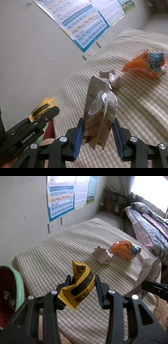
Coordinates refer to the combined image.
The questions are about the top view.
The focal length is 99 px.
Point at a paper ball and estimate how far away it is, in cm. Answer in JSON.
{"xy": [112, 77], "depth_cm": 24.3}
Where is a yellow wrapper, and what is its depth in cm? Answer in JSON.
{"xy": [43, 106], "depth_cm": 18.0}
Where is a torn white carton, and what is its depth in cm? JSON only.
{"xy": [100, 115], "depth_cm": 10.5}
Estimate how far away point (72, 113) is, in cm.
31.0
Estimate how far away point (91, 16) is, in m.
0.600
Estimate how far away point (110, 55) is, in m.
0.361
